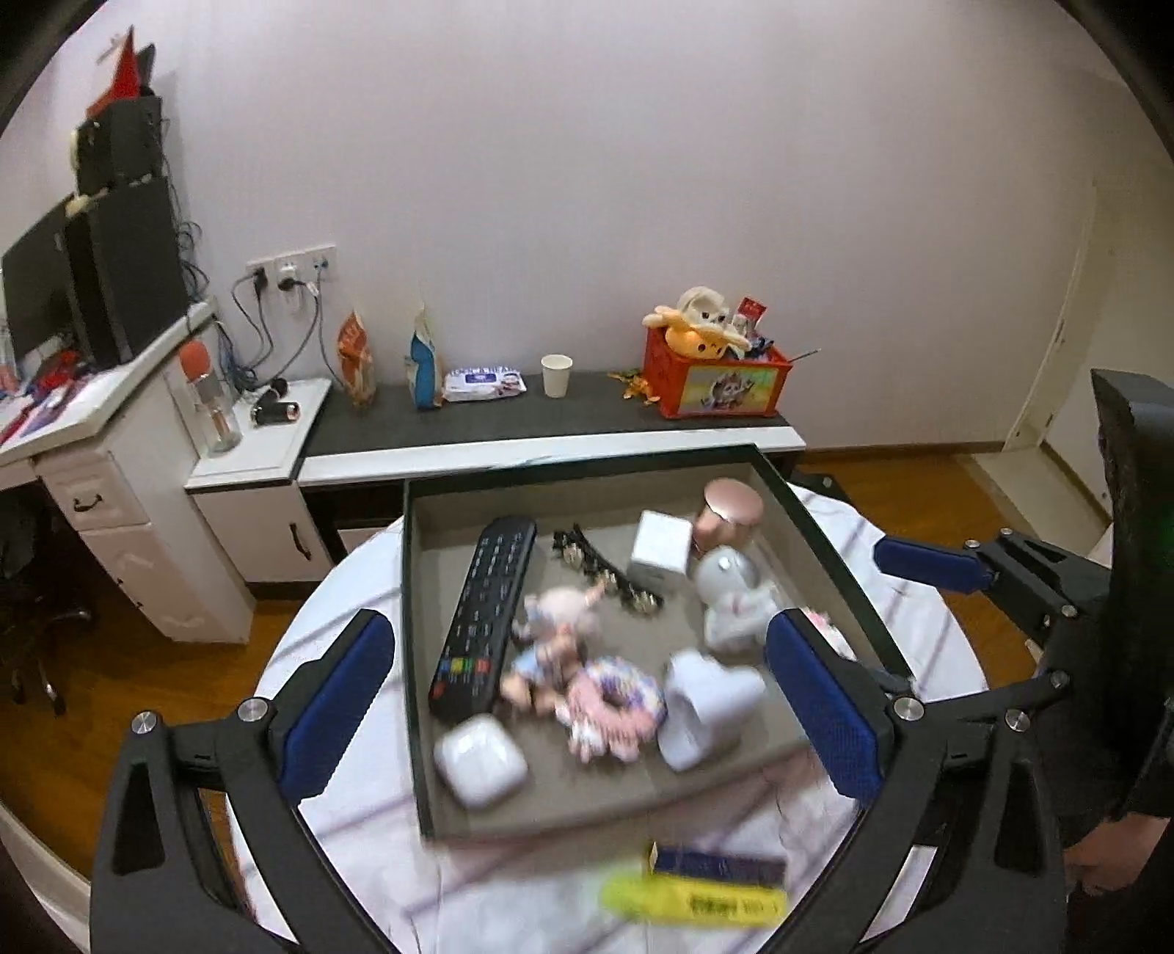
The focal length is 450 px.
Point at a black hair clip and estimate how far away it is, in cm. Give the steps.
Position in the image: (572, 544)
Edge pixels: (556, 530), (652, 614)
Size in pixels = √((652 - 556)² + (614 - 530)²) = 128 px
Physical size ≈ 9.2 cm
Distance from the camera = focal length · physical size / size in pixels = 450 · 9.2 / 128 = 32.3 cm
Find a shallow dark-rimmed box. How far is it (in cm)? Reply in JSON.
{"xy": [596, 494], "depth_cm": 34.7}
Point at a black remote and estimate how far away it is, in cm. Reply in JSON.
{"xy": [467, 677], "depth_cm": 23.3}
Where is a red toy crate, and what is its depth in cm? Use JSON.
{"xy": [695, 389], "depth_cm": 101.4}
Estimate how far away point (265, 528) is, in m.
0.848
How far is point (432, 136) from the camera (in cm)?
72.6
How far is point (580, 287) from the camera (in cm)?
104.4
